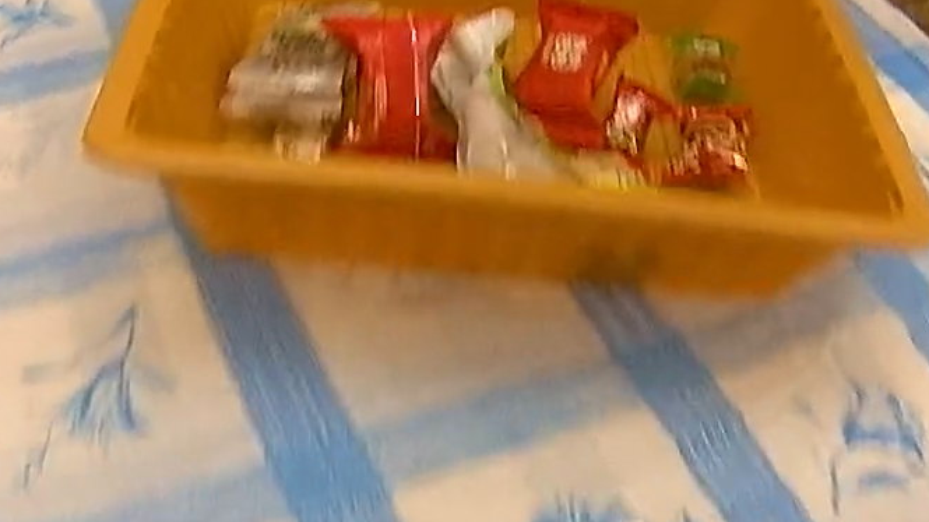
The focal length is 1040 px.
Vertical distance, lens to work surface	267 millimeters
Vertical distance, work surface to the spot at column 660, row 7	16 millimeters
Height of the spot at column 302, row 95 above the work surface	27 millimeters
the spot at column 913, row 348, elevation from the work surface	0 millimeters
